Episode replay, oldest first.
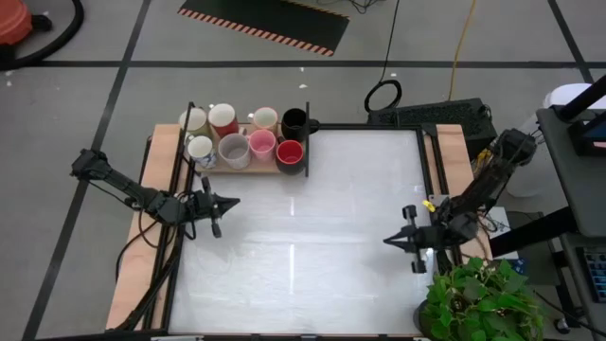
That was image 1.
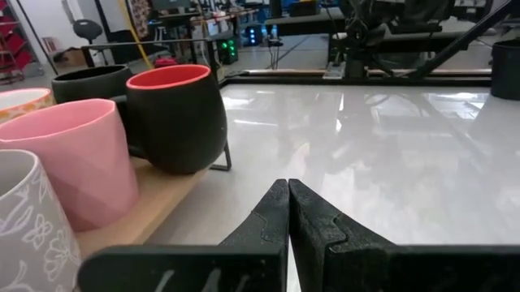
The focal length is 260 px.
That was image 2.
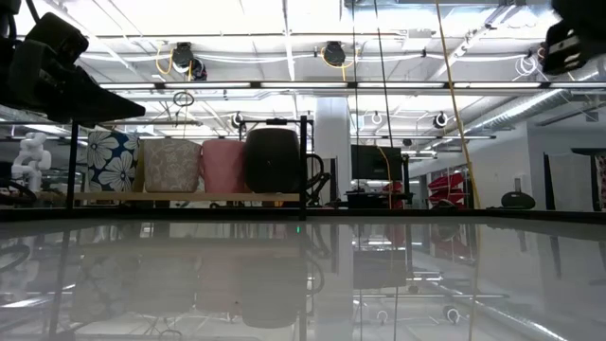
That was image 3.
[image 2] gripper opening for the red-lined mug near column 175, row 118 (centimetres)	10
